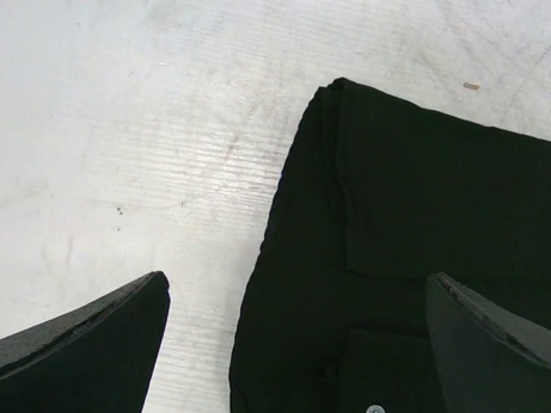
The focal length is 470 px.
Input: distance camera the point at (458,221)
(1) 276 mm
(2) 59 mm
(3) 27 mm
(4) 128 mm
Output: (1) 276 mm
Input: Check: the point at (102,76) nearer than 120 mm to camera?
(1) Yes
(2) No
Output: (2) No
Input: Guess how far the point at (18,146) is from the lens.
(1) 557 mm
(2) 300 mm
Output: (2) 300 mm
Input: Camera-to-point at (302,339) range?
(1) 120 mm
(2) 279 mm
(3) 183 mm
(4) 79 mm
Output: (2) 279 mm
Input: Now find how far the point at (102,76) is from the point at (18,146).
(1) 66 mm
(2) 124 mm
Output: (1) 66 mm
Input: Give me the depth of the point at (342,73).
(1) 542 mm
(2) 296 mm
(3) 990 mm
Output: (2) 296 mm
